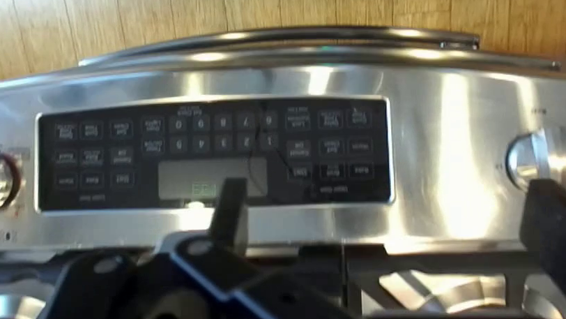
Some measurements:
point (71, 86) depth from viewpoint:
41.6 cm
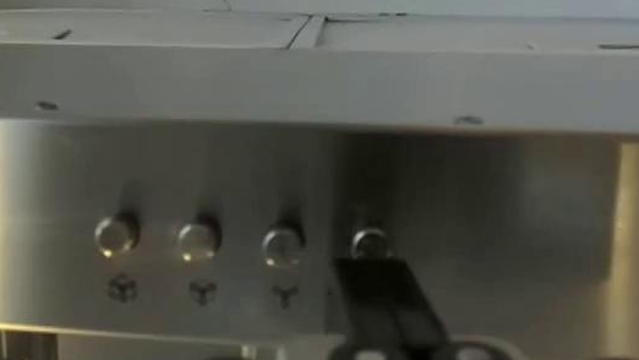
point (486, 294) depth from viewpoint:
19.2 cm
